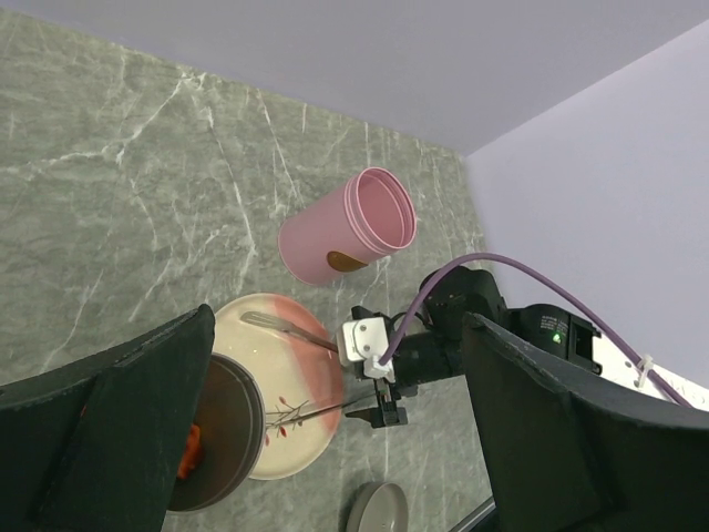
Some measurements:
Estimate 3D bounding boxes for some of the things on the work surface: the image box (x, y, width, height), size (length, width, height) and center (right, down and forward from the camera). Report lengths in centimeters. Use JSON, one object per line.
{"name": "pink cup", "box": [278, 167, 139, 118], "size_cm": [11.0, 10.3, 15.4], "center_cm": [-1.3, -4.5, 57.3]}

